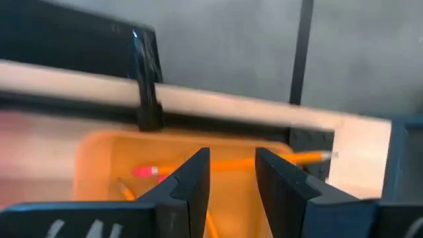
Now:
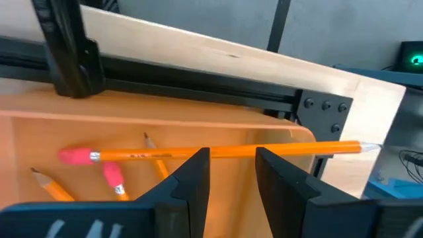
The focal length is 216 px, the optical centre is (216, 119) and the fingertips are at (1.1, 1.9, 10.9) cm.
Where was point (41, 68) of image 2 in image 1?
[133, 117]
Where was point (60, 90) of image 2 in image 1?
[141, 127]
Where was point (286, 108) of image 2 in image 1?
[281, 137]
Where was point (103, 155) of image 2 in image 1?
[160, 169]
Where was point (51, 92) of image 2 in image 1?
[136, 130]
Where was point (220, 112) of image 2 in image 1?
[233, 139]
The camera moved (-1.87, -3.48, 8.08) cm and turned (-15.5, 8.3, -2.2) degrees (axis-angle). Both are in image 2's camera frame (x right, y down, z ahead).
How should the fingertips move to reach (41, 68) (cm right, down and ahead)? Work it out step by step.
In image 1: (133, 117)
Lens distortion: small
Corrected for the turn = (133, 117) rotated by (15.5, -8.3, 2.2) degrees = (91, 50)
Disparity in x = 91 - 41 = 50 px
Pixels from centre = 91 - 216 = -125 px
Depth = (focal length * move right - pixels from centre * move ahead) / disparity = (216 * (-1.87) - (-125) * 8.08) / 50 = (-403.92 - (-1010)) / 50 = 606.08 / 50 = 12.1 cm
Right of the camera = (x - centre x) * depth / focal length = (41 - 216) * 12.1 / 216 = -9.8 cm
Down from the camera = (y - centre y) * depth / focal length = (68 - 119) * 12.1 / 216 = -2.9 cm
From the fingertips = (right, down, depth) - fingertips = (-9.8, -2.9, 12.1) - (1.1, 1.9, 10.9) = (-10.9, -4.8, 1.2) cm
Between the fingers? no
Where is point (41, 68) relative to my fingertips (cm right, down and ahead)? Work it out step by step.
In image 1: (133, 117)
Lens distortion: small
Corrected for the turn = (133, 117) rotated by (15.5, -8.3, 2.2) degrees = (91, 50)
Disparity in x = 91 - 41 = 50 px
Pixels from centre = 91 - 216 = -125 px
Depth = (focal length * move right - pixels from centre * move ahead) / disparity = (216 * (-1.87) - (-125) * 8.08) / 50 = (-403.92 - (-1010)) / 50 = 606.08 / 50 = 12.1 cm
Right of the camera ~ -10.0 cm
Down from the camera ~ -2.9 cm
From the fingertips = (right, down, depth) - fingertips = (-10.0, -2.9, 12.1) - (1.1, 1.9, 10.9) = (-11.1, -4.8, 1.2) cm
Between the fingers? no
